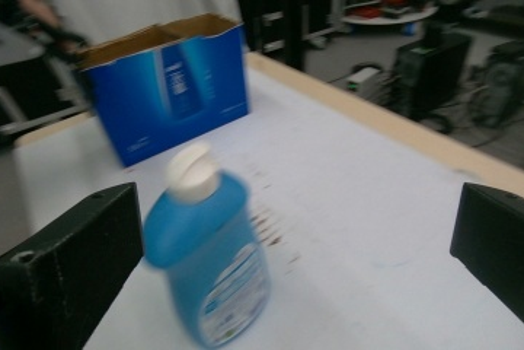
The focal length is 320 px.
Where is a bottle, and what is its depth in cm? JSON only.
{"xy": [203, 244], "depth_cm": 19.8}
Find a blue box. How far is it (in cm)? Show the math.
Position in the image: (166, 72)
Edges: (98, 111), (242, 59)
Span in the image = sqrt((242 - 98)^2 + (111 - 59)^2) = 153 px
Real span ≈ 23.7 cm
Depth = focal length * real span / span in the image = 320 * 23.7 / 153 = 49.6 cm
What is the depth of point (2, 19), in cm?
25.4
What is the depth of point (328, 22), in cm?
259.6
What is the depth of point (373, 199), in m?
0.414
